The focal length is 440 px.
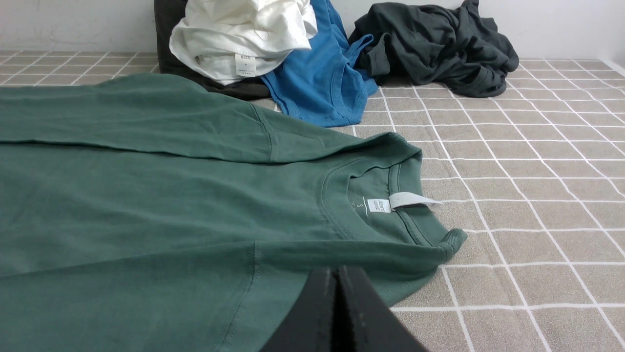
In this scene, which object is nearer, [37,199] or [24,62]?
[37,199]

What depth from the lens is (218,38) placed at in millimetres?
536

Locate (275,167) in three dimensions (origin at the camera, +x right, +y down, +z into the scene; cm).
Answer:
(-4.5, -1.6, 42.9)

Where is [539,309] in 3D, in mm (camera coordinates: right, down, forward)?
(141, 81, 288)

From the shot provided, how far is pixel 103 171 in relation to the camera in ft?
1.310

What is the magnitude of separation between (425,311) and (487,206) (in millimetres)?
134

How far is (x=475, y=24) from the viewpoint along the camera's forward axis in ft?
1.970

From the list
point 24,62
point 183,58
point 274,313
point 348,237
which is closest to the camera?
point 274,313

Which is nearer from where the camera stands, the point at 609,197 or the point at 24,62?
the point at 609,197

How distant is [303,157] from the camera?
441mm

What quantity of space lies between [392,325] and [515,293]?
9.76 inches

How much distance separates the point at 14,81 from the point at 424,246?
0.614m

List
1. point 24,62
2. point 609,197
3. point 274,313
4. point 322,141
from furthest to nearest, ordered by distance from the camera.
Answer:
point 24,62, point 322,141, point 609,197, point 274,313

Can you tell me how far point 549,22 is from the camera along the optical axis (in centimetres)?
66.8

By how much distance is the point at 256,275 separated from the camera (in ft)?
1.011

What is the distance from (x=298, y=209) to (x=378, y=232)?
69 millimetres

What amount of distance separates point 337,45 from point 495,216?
11.72 inches

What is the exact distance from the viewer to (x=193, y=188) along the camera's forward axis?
0.392m

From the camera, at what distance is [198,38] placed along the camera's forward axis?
1.789ft

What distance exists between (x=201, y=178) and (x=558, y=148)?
360mm

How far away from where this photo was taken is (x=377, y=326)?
3.31 inches

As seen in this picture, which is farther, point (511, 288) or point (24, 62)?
point (24, 62)

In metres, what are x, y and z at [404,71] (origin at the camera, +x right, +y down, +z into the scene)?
(0.111, -0.151, 0.596)
